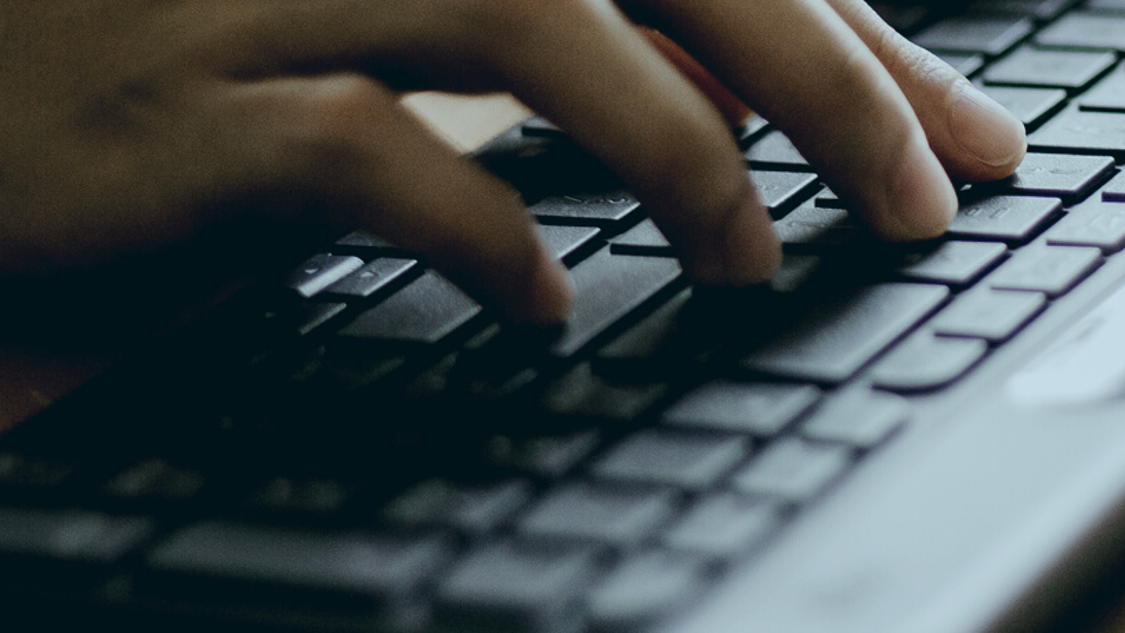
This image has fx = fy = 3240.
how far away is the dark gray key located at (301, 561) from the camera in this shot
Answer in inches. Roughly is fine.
15
